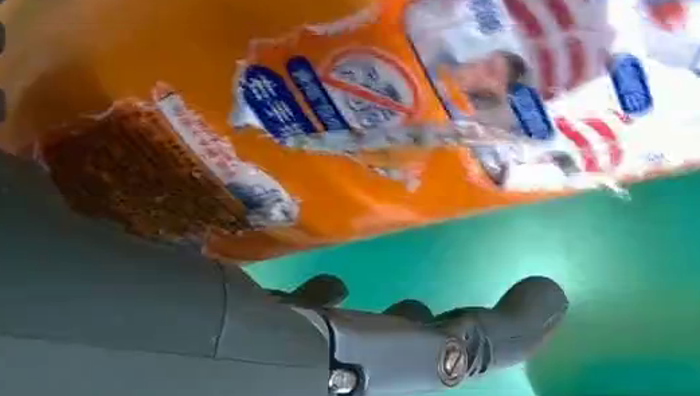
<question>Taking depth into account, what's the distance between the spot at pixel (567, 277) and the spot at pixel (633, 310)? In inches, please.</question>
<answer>The distance is about 1.2 in.</answer>
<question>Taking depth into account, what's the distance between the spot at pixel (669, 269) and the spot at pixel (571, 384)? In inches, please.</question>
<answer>The distance is about 4.4 in.</answer>
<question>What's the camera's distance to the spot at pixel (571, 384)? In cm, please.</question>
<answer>Maybe 26.5 cm.</answer>
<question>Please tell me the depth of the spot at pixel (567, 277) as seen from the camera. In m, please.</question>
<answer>Close to 0.194 m.</answer>
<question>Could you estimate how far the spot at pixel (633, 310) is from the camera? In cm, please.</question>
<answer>Close to 19.9 cm.</answer>
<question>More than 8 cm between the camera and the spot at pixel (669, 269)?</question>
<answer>yep</answer>
